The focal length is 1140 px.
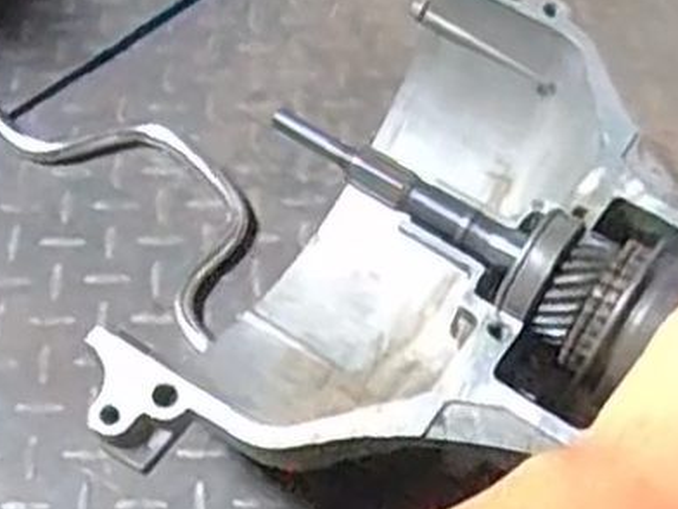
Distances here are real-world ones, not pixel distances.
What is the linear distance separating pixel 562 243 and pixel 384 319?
6.39 inches

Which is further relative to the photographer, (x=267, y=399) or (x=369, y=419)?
(x=267, y=399)

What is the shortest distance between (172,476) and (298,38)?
32.2 centimetres

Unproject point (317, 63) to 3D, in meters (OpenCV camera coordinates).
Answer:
(-0.014, -0.123, 0.732)

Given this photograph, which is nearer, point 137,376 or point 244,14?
point 137,376

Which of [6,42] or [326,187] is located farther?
[6,42]

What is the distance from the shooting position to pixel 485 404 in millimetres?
438

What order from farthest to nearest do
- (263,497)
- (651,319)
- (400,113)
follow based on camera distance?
(400,113) → (263,497) → (651,319)

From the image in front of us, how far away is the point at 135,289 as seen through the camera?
24.20 inches

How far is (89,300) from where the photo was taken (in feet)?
2.002

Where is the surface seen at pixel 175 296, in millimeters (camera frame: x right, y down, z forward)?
(-88, 23, 611)

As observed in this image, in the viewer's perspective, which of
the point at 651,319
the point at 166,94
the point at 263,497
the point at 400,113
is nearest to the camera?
the point at 651,319

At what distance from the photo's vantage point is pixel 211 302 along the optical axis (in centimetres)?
60.6

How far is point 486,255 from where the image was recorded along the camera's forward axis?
469mm

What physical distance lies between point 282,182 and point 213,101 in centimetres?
8.3

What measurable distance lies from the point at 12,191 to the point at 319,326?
20.9 cm

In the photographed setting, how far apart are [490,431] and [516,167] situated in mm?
194

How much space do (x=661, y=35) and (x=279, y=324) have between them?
0.342 meters

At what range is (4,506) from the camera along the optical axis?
1.757ft

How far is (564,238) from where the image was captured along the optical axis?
0.449m

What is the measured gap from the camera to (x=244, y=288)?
611 millimetres

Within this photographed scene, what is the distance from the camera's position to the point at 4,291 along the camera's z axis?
618mm

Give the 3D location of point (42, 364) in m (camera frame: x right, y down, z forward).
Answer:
(-0.153, 0.057, 0.584)
